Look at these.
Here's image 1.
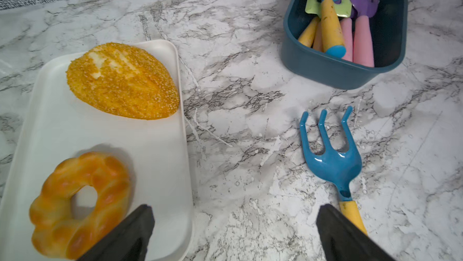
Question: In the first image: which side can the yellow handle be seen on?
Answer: Right

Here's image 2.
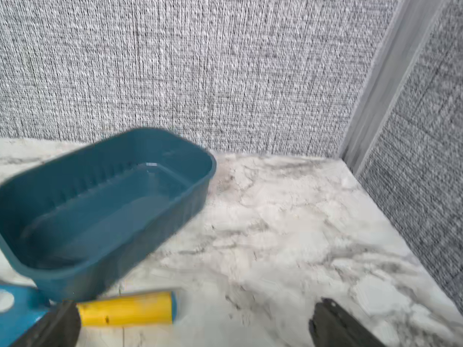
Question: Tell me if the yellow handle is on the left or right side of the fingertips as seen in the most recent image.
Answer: Left

